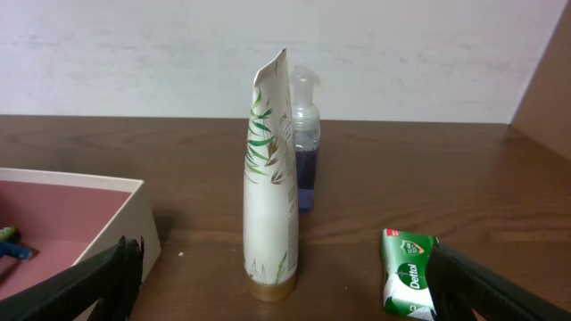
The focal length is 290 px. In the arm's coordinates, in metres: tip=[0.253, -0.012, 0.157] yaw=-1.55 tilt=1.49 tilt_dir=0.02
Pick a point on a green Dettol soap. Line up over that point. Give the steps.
Green Dettol soap: at (407, 246)
Spot straight below the gripper: below the picture
Offset right in the picture ≈ 0.124 m
Offset up in the picture ≈ 0.145 m
Picture right, in the arm's axes = (cos(yaw), sin(yaw)) = (cos(-1.55), sin(-1.55)) = (0.021, -1.000)
Picture up, in the arm's axes = (-sin(yaw), cos(yaw)) = (1.000, 0.021)
Move = offset right × picture right + offset up × picture up = 0.124 × (0.021, -1.000) + 0.145 × (1.000, 0.021) = (0.148, -0.121) m
Goal = tip + move = (0.253, -0.012) + (0.148, -0.121) = (0.401, -0.133) m
Distance to move = √(0.148² + (-0.121)²) = 0.191 m
Lined up before moving (within 0.02 m)? 0.191 ≥ 0.02, so no
